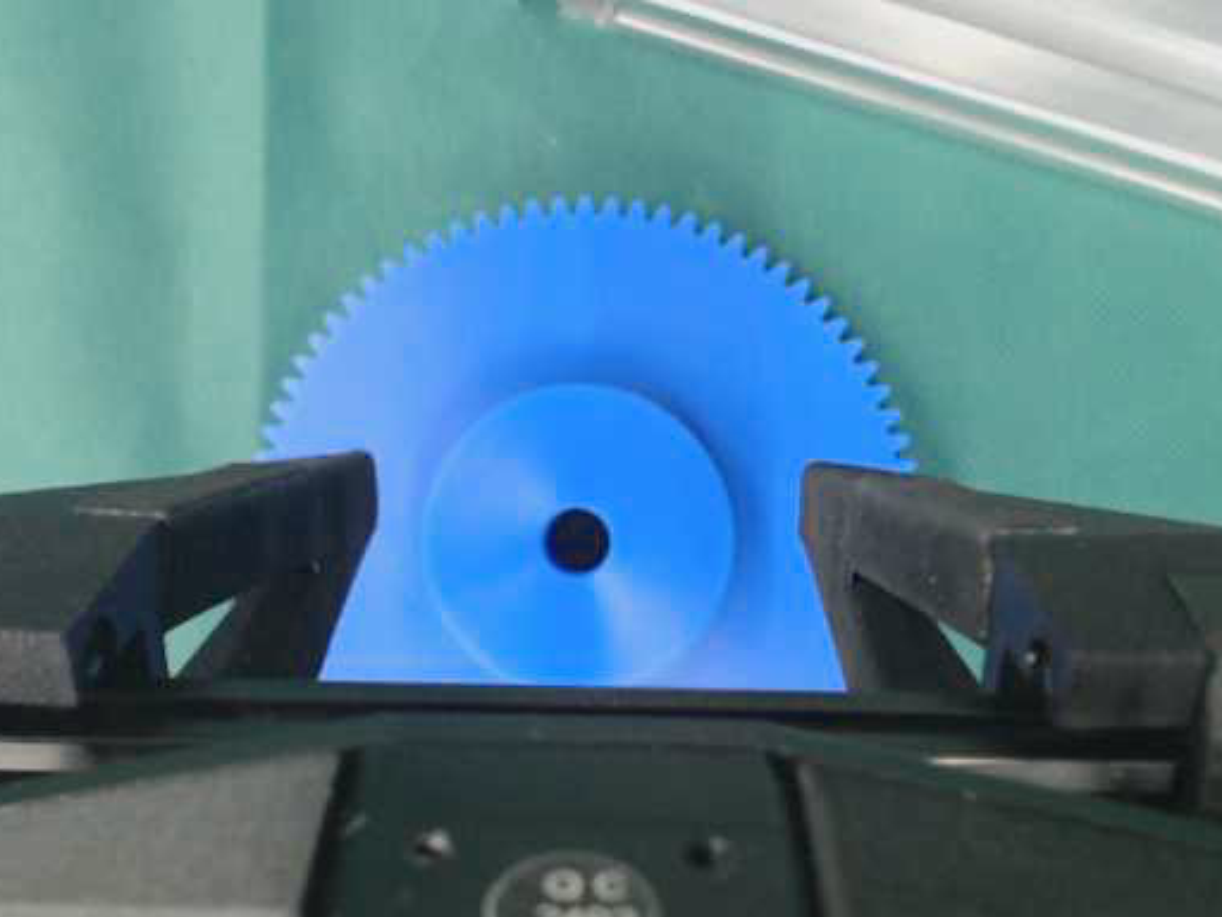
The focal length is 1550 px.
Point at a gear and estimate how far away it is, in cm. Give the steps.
Location: (590, 395)
Edge pixels: (268, 435), (903, 448)
Size in pixels = √((903 − 268)² + (448 − 435)²) = 635 px
Real size ≈ 10.2 cm
Depth = focal length × real size / size in pixels = 1550 × 10.2 / 635 = 24.9 cm
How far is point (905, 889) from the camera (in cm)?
8.9
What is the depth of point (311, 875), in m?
0.088
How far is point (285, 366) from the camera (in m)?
0.262
